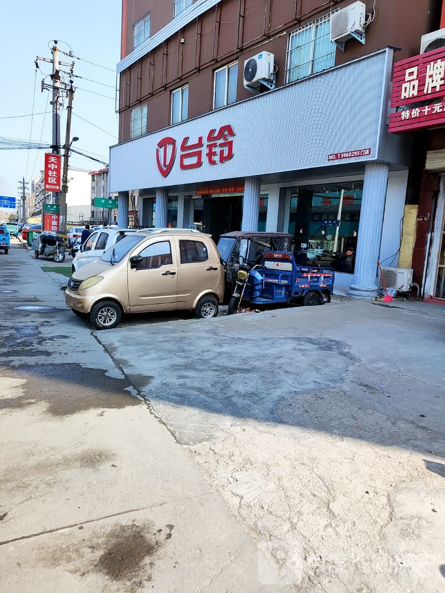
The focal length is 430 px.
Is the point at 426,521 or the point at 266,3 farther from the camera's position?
the point at 266,3

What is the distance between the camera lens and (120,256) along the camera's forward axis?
340 inches

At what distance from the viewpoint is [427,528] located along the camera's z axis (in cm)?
273

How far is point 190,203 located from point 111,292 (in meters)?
17.1

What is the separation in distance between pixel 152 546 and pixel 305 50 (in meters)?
15.5

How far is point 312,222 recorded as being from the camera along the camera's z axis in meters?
16.0

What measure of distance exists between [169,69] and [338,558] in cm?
2373

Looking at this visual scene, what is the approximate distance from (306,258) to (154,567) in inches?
527

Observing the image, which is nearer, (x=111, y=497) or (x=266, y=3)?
(x=111, y=497)

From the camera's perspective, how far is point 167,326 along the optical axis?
8.24 metres

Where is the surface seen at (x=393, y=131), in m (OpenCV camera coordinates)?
(4.25, -4.12, 10.62)

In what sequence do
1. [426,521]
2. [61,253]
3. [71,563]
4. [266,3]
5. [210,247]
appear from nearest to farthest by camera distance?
[71,563], [426,521], [210,247], [266,3], [61,253]

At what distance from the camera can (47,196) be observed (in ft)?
212

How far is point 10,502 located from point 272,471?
6.09ft

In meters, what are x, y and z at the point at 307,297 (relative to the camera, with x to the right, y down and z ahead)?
(2.22, 0.04, 11.18)

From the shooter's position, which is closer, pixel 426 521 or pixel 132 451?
pixel 426 521

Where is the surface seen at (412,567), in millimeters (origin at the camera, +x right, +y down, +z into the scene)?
(1075, 1531, 2412)

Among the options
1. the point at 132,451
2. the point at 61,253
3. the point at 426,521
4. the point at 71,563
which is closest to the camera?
the point at 71,563

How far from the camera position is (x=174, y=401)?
4.61 metres

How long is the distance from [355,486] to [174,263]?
250 inches

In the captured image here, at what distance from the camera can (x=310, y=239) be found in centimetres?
1617

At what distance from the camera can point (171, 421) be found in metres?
4.11

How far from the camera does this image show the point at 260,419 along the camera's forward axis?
4238 mm
